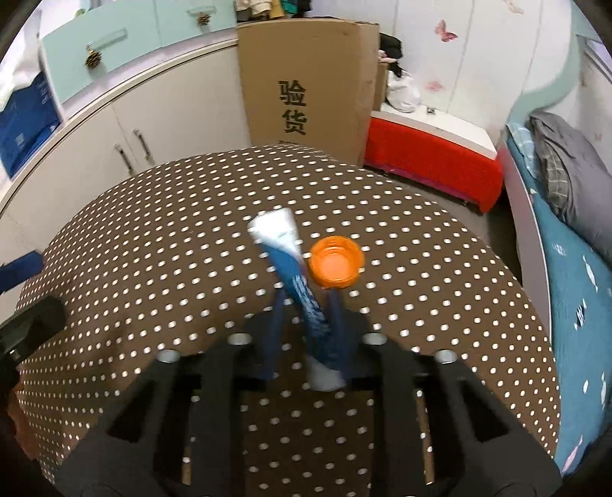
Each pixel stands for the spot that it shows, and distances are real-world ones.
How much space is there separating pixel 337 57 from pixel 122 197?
0.678 meters

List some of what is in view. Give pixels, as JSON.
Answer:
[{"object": "teal-sheeted bed", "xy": [574, 275]}]

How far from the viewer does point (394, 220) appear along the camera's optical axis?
16.2 centimetres

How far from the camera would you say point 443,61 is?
33.21 inches

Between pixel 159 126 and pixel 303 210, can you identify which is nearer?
pixel 303 210

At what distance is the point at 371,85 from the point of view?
0.767m

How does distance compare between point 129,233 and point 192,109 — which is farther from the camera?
point 192,109

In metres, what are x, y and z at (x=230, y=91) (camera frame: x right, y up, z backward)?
(-0.291, 0.541, -0.730)

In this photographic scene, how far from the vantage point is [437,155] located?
97.4 centimetres

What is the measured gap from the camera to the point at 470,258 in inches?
5.52

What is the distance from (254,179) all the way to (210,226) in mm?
56

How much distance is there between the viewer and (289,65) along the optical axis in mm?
629

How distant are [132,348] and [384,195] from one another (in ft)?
0.693

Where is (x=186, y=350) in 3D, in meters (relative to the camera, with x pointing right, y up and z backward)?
(-0.068, -0.065, -0.109)

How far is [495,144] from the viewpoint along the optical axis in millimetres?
1023

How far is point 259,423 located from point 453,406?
91 mm

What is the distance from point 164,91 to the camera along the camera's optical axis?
1.627 feet

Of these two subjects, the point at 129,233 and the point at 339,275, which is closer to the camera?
the point at 339,275
